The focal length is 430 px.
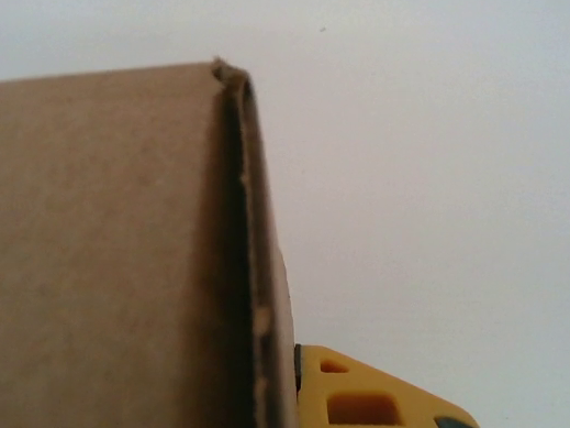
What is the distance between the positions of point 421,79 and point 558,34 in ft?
0.388

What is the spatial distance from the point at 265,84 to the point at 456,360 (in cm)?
19.7

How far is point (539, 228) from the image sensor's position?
0.256 meters

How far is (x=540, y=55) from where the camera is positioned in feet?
0.979

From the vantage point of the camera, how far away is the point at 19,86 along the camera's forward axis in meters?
0.259

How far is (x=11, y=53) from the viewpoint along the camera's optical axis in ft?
0.874

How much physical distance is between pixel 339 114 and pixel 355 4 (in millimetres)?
92

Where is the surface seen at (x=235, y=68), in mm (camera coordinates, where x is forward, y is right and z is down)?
(274, -32, -93)

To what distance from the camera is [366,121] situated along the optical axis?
0.885 ft

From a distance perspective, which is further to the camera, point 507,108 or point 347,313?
point 507,108

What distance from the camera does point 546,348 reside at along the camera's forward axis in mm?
233

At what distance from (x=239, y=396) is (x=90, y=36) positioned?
27.5cm

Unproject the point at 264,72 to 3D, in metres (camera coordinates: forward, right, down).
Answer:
(0.276, -0.013, -0.092)

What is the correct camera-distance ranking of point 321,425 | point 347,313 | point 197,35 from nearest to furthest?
point 321,425 < point 347,313 < point 197,35

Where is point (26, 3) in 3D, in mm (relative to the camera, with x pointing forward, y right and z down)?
(279, -169, -138)

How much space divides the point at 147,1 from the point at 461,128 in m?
0.225

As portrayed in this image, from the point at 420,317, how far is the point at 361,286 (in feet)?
0.117

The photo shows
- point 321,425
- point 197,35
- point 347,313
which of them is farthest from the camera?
point 197,35

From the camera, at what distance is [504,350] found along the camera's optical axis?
9.10 inches

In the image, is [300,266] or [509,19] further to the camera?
[509,19]

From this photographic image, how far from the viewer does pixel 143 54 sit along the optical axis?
0.274 meters

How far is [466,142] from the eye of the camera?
271mm
